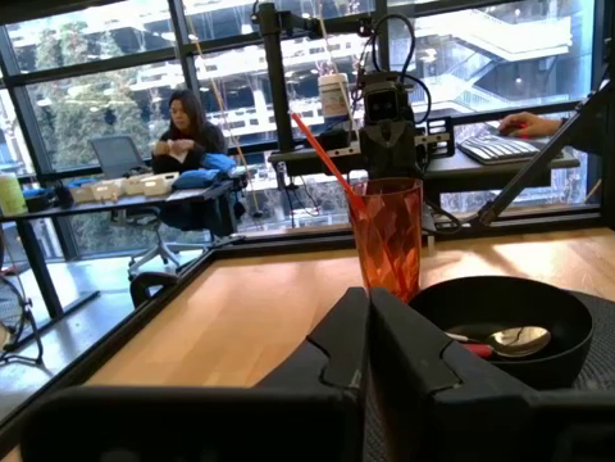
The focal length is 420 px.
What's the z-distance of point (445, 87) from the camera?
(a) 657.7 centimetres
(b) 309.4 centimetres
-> (b) 309.4 centimetres
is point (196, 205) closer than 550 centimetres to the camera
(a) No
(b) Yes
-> (b) Yes
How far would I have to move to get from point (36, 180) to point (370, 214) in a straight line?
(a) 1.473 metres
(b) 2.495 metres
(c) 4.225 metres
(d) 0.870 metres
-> (c) 4.225 metres
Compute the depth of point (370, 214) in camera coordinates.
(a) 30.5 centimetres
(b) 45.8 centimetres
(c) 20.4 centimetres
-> (b) 45.8 centimetres
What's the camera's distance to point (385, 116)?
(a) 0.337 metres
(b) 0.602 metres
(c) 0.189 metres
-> (b) 0.602 metres
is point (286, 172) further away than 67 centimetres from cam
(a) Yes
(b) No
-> (a) Yes
